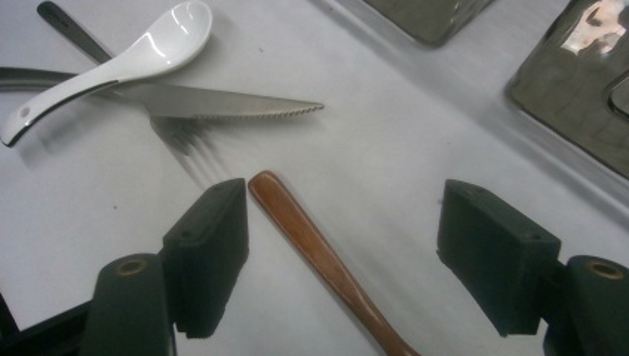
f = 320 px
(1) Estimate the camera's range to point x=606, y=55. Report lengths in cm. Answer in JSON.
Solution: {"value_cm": 12.2}
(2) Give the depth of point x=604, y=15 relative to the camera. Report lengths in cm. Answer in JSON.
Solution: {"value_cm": 11.5}
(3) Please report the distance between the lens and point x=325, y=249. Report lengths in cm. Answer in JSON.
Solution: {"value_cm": 15.1}
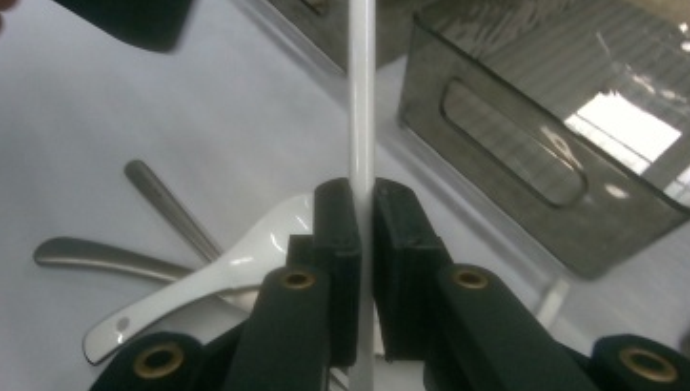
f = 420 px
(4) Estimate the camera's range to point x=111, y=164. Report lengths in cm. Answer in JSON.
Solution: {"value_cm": 25.2}
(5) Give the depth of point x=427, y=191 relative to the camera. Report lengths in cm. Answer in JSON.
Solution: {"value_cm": 24.9}
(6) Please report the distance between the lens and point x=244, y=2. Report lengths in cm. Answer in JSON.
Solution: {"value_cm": 34.0}
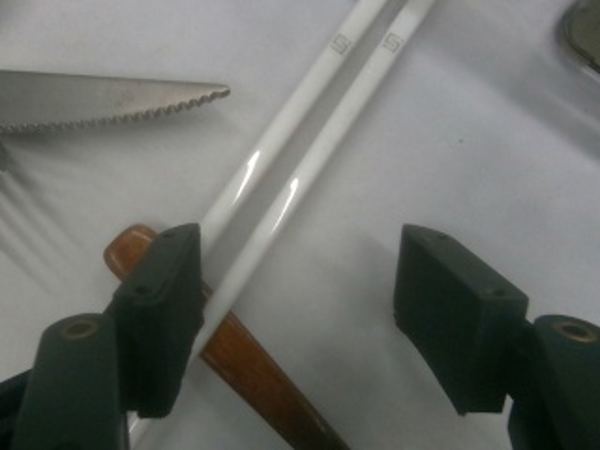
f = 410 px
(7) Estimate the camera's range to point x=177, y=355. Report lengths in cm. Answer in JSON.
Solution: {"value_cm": 7.1}
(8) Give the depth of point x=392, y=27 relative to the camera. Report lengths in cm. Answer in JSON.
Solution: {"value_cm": 12.7}
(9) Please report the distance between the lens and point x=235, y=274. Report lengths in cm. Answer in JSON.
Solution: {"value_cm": 11.5}
